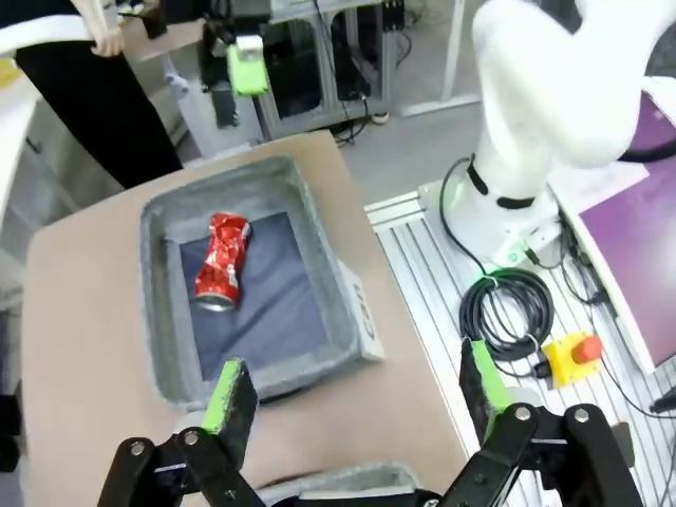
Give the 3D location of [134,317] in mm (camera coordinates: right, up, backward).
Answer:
(-282, -80, -476)

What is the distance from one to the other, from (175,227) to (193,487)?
469 millimetres

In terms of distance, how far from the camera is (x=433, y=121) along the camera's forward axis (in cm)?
179.7

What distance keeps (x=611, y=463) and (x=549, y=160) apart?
1.500 feet

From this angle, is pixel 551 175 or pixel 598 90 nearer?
pixel 598 90

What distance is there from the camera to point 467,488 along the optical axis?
0.235ft

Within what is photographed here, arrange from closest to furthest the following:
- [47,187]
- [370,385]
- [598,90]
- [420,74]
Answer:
[598,90] < [370,385] < [47,187] < [420,74]

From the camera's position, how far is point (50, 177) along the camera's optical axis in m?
1.326

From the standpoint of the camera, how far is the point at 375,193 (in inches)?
63.13

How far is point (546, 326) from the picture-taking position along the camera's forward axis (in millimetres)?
544

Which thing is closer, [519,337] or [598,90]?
[598,90]

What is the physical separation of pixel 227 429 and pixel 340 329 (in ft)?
1.102

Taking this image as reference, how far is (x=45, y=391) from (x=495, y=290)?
72.3cm

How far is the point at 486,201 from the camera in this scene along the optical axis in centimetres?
52.4

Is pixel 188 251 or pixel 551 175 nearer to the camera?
pixel 188 251

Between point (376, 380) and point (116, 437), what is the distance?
34.2 centimetres

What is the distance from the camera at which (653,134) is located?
0.572m

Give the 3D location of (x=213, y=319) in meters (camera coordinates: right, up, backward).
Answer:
(-0.158, -0.076, -0.463)

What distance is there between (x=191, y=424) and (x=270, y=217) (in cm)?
44.1

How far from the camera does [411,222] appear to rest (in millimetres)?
681

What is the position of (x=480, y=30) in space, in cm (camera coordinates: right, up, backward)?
(17.6, 28.5, -39.4)

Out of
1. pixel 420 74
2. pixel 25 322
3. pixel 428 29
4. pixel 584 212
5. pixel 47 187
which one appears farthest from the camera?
pixel 428 29

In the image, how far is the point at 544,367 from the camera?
0.513m
